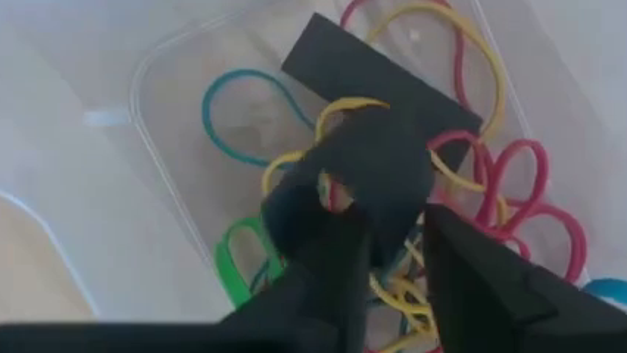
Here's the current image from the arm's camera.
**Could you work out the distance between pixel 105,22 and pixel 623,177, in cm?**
approximately 18.1 cm

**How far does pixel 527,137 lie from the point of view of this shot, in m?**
approximately 0.158 m

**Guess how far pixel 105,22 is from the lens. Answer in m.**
approximately 0.154 m

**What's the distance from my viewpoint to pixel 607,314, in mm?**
approximately 60 mm

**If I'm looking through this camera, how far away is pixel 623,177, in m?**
approximately 0.159 m

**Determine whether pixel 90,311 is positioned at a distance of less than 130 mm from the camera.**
no

